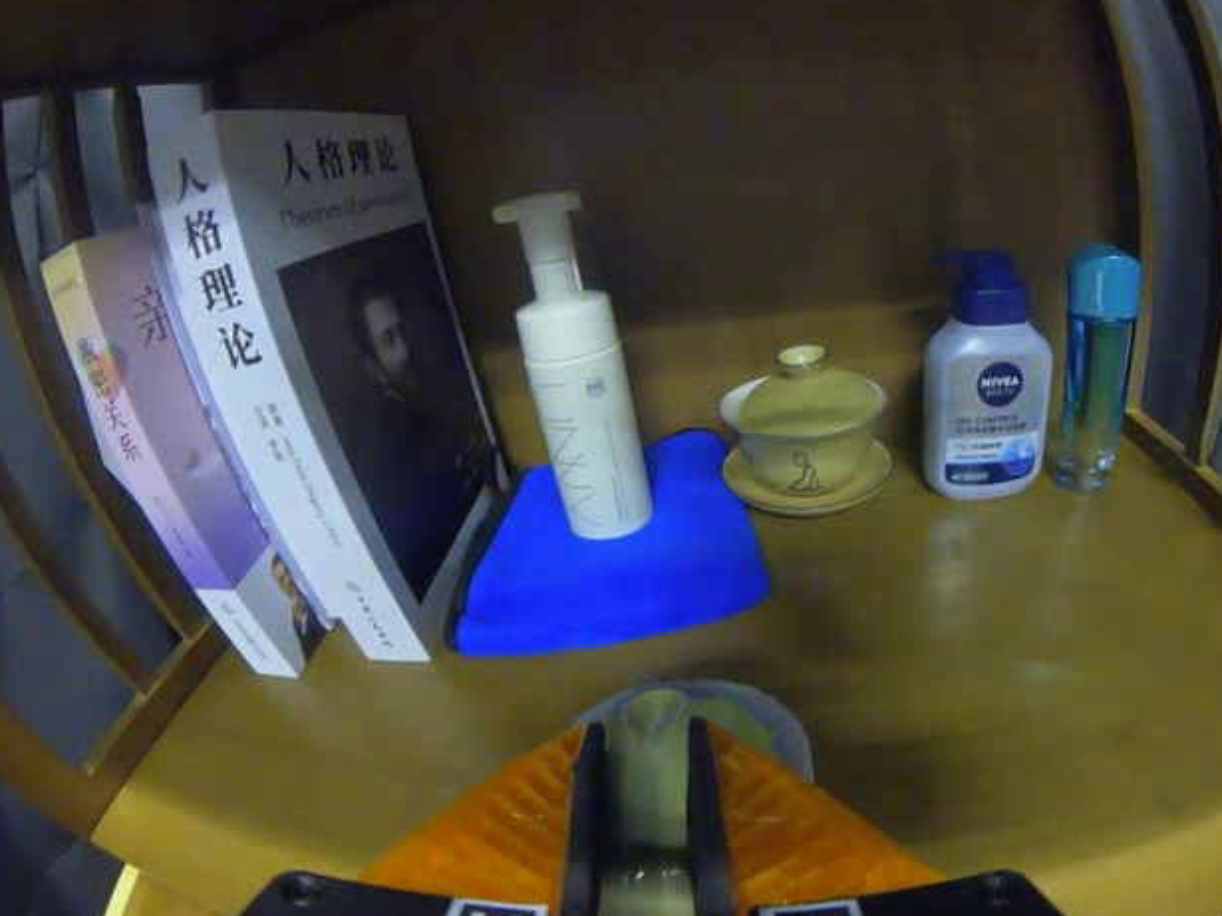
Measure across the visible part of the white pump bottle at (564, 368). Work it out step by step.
Real size ≈ 4.2 cm
Edge pixels: (527, 378), (623, 354)
Apparent size = sqrt((623 - 527)^2 + (378 - 354)^2) = 99 px
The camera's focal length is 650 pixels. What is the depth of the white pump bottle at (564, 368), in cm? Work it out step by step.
Depth = focal length * real size / apparent size = 650 * 4.2 / 99 = 27.6 cm
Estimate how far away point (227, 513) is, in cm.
23.3
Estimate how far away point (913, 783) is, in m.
0.172
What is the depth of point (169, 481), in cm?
20.3
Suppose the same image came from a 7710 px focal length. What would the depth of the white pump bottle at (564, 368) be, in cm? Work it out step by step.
Depth = focal length * real size / apparent size = 7710 * 4.2 / 99 = 327.1 cm
